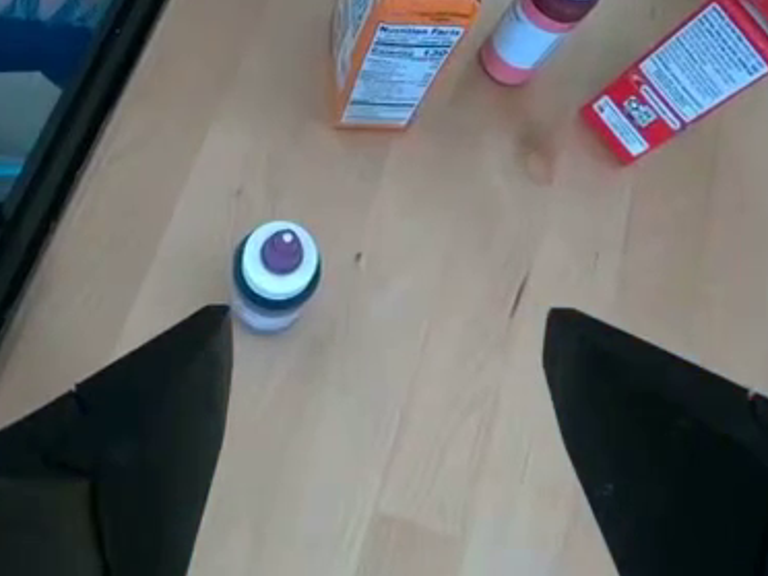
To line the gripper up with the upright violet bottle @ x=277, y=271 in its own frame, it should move 31 mm to the left and 45 mm down.
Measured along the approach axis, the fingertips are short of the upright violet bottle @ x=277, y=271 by 124 mm.
